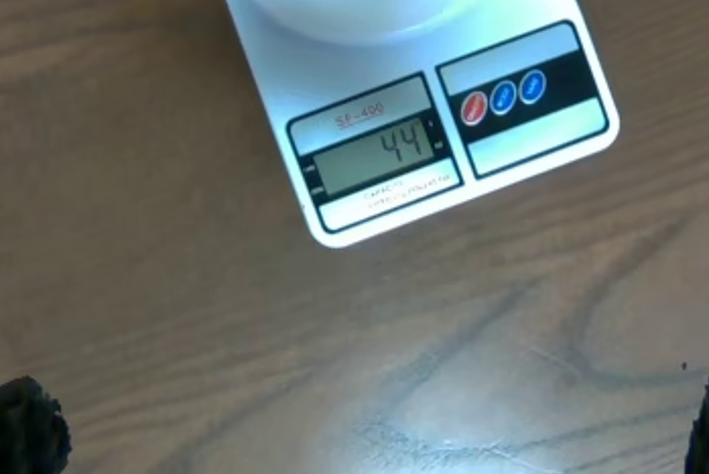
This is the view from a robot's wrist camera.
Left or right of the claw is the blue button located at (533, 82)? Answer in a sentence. Measured against the claw, the blue button located at (533, 82) lies right.
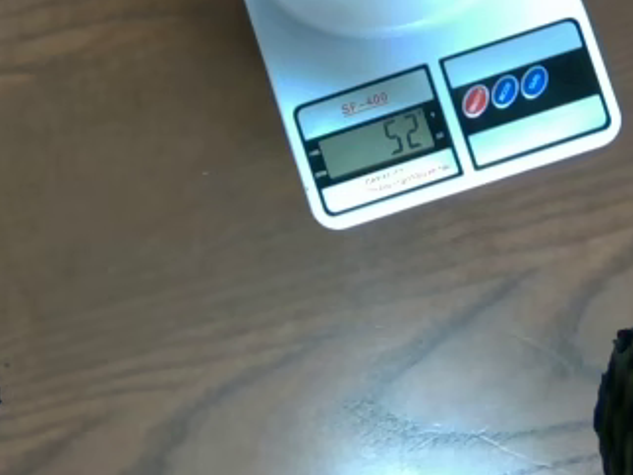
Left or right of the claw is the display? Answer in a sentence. Measured against the claw, the display lies right.
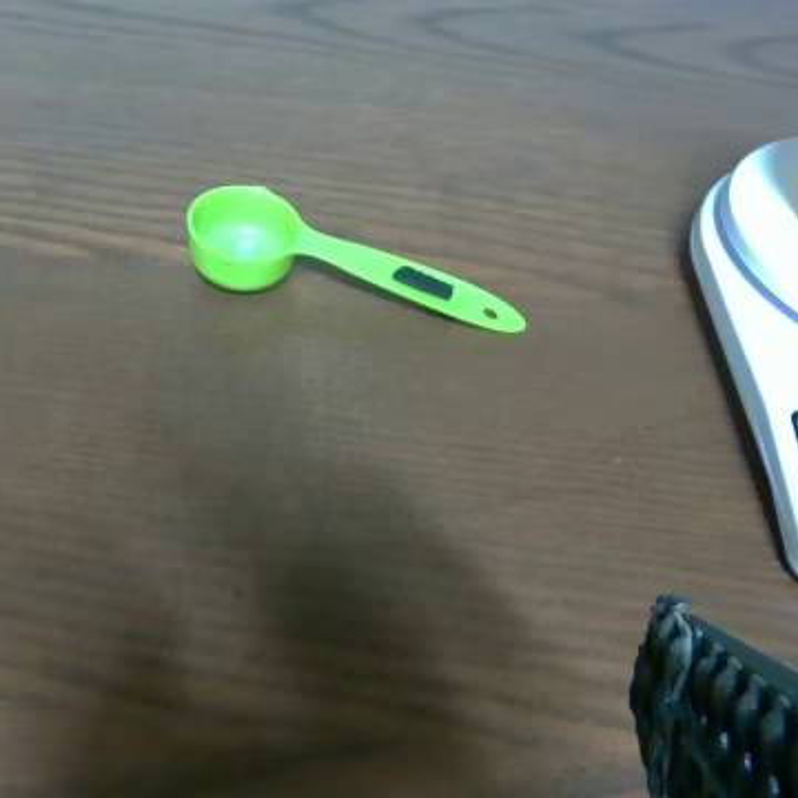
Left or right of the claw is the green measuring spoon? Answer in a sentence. Measured against the claw, the green measuring spoon lies left.
